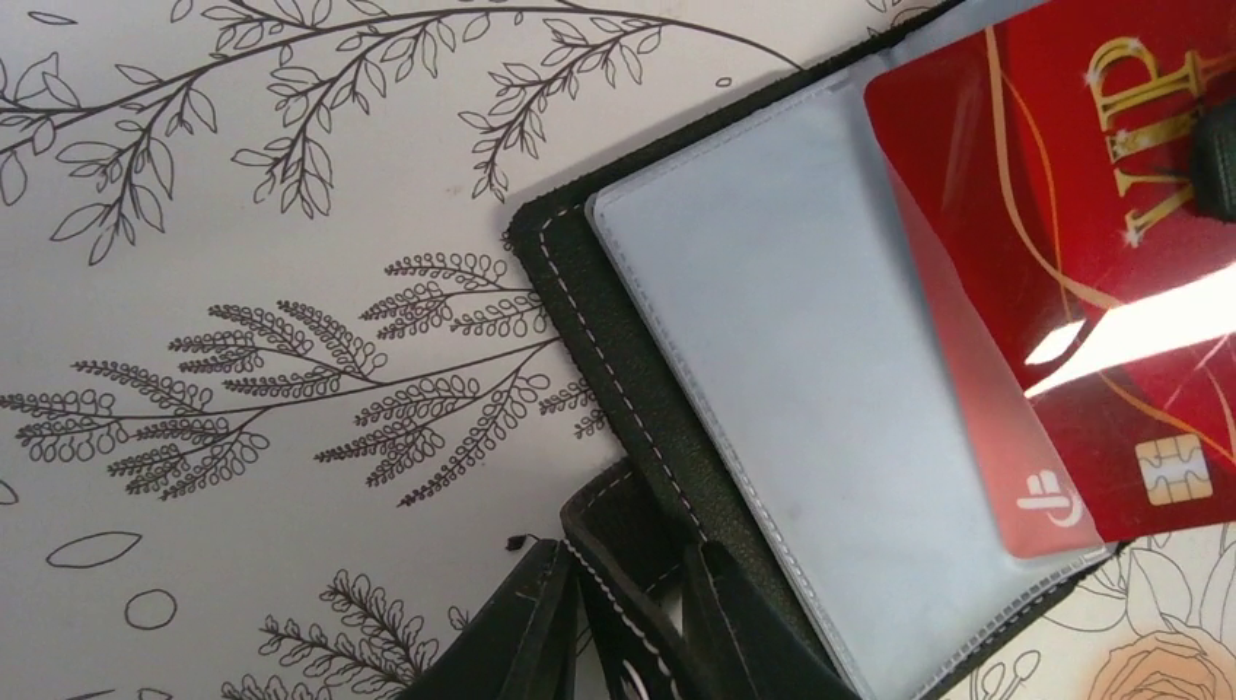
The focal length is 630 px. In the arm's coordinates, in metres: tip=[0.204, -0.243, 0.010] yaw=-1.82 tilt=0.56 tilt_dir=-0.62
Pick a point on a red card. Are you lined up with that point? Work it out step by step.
Red card: at (1037, 123)
Going straight down, the gripper lands at: (632, 576)
Gap right in the picture ≈ 0.057 m
Gap up in the picture ≈ 0.066 m
Picture right, in the arm's axes = (cos(yaw), sin(yaw)) = (cos(-1.82), sin(-1.82)) = (-0.247, -0.969)
Picture up, in the arm's axes = (-sin(yaw), cos(yaw)) = (0.969, -0.247)
Move = gap right × picture right + gap up × picture up = 0.057 × (-0.247, -0.969) + 0.066 × (0.969, -0.247) = (0.050, -0.072) m
Target = tip + move = (0.204, -0.243) + (0.050, -0.072) = (0.254, -0.315) m
Length of the move = √(0.050² + (-0.072)²) = 0.088 m
Lined up (within 0.02 m)? 0.088 ≥ 0.02, so no
